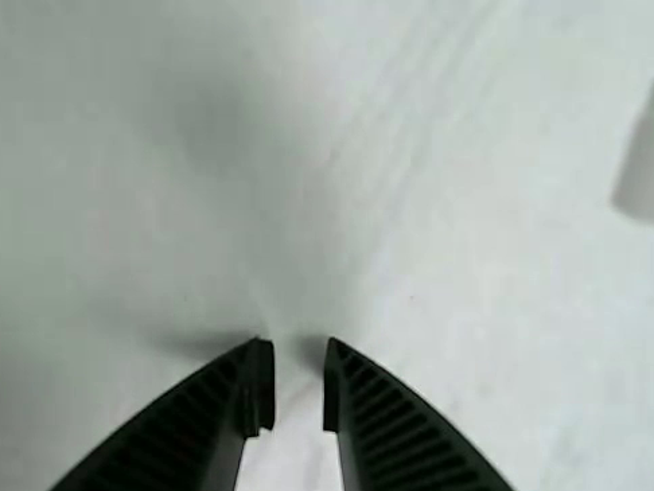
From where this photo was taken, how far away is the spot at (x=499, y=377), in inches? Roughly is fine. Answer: 7 inches
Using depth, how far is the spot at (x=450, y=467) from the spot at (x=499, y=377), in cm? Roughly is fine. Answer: 8 centimeters
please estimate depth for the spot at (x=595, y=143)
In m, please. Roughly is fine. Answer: 0.15 meters
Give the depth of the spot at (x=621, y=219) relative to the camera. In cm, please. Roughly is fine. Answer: 16 centimeters
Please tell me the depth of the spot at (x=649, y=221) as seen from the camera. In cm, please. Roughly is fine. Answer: 16 centimeters
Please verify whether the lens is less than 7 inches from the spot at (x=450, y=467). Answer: yes
